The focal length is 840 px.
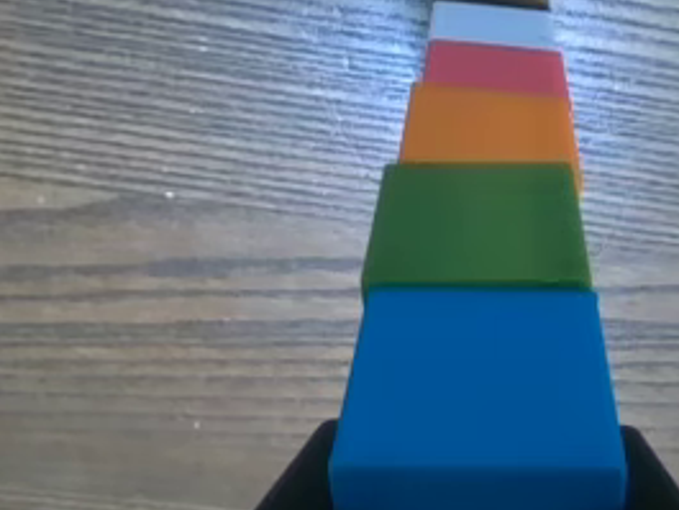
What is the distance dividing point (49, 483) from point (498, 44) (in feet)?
0.694

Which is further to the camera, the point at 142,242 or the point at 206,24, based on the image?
the point at 142,242

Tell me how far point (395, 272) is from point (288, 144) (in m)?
0.116

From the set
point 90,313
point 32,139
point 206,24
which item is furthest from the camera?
point 90,313

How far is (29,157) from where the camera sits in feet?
0.712

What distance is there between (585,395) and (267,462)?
0.207 m

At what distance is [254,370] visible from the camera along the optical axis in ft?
0.820

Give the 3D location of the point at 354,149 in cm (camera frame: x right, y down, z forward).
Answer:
(0.4, -2.5, 20.2)

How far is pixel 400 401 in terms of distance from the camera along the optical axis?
7.9 cm

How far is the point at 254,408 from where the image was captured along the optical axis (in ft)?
0.850

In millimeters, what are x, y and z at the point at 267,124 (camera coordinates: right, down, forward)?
(-16, -31, 202)

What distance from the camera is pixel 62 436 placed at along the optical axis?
0.908 ft

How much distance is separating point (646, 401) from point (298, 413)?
10.4 centimetres

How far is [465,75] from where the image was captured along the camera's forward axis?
0.446 ft

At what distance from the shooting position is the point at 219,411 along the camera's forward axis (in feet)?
0.858

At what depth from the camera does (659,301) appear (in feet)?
0.709

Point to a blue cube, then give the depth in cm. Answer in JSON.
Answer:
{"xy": [477, 424], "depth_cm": 7.6}

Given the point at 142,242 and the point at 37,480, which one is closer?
the point at 142,242
